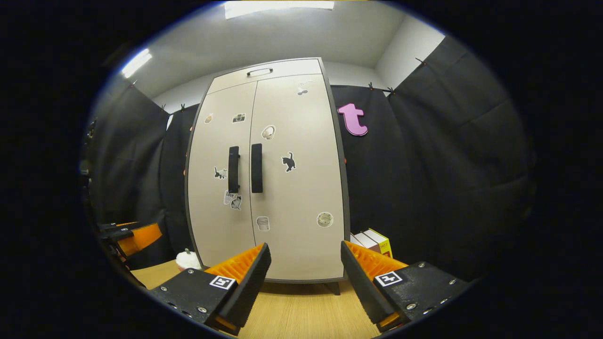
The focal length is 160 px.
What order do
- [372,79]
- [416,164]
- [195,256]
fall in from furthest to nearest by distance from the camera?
[372,79]
[416,164]
[195,256]

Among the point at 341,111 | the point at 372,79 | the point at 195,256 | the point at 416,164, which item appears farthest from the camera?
the point at 372,79

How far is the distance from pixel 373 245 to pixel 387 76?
2.044 metres

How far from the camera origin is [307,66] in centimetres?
47.0

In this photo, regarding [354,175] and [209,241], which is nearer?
[209,241]

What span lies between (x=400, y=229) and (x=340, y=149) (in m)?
0.751

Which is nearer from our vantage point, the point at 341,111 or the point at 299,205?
the point at 299,205

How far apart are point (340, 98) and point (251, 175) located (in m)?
0.945

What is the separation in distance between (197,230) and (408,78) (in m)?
1.500

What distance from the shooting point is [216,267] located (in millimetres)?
81

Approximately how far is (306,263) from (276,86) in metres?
0.667

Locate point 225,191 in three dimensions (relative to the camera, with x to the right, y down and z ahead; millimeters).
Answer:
(-231, 62, 407)

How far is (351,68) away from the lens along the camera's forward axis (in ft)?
4.773

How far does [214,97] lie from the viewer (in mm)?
471

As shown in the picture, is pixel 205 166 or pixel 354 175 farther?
pixel 354 175

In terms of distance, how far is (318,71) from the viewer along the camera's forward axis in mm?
461

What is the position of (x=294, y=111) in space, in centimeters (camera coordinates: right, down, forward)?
(-2.5, -21.4, 42.8)

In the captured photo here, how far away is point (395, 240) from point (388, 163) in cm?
55.7

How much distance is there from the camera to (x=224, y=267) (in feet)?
0.277

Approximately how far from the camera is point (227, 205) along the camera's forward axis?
401 millimetres

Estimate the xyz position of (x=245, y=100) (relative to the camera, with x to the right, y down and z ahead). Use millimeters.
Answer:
(-204, -297, 452)

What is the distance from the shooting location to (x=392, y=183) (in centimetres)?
79.0

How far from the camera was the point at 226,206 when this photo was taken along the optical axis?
0.401 m
